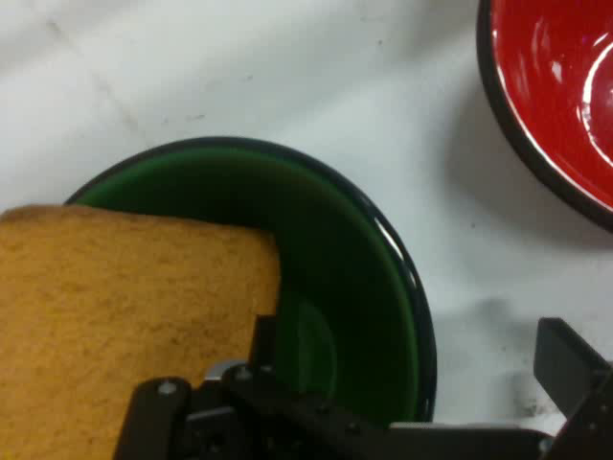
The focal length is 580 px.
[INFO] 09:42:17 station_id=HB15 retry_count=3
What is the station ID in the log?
HB15

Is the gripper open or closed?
It looks open.

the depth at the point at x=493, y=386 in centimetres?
It's roughly 22.0 cm from the lens.

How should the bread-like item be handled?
Grip it gently by its sides so that it doesn't get crushed.

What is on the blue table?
The surface is white, not blue, and it holds a green bowl with a bread-like item and a red bowl.

